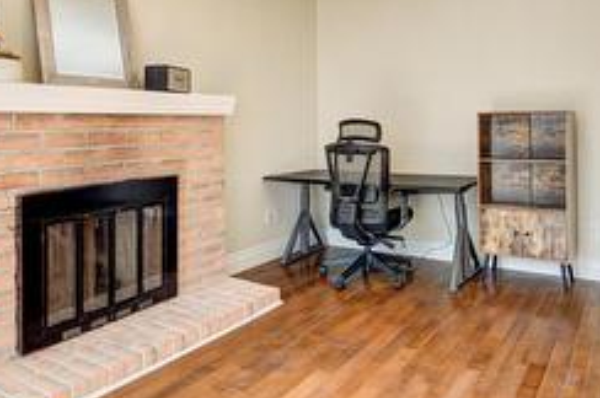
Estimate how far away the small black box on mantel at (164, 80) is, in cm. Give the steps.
Edge pixels: (143, 76), (191, 80)
Real size ≈ 29.0 cm
Apparent size = √((191 - 143)² + (80 - 76)²) = 48 px
Focal length ≈ 510 px
Distance = focal length · real size / apparent size = 510 · 29.0 / 48 = 308.1 cm
